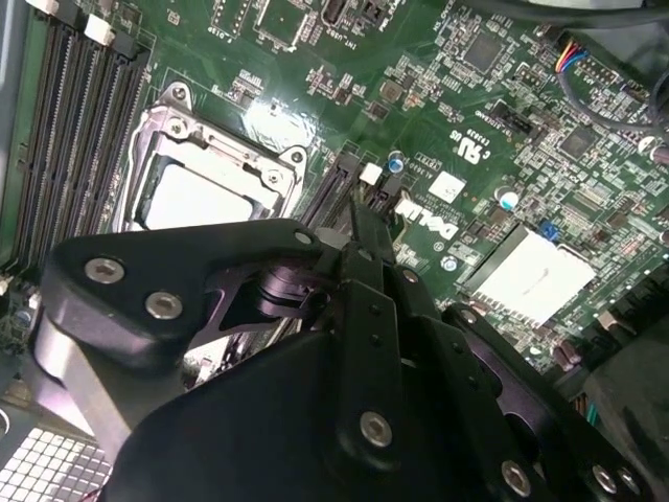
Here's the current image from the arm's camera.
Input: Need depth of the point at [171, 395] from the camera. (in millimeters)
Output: about 68 millimeters
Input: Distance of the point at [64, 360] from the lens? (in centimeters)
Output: about 7.0 centimeters
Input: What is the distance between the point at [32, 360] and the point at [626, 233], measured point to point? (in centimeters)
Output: about 23.5 centimeters
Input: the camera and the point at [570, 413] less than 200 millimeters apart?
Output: yes
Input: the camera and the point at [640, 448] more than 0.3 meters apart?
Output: no
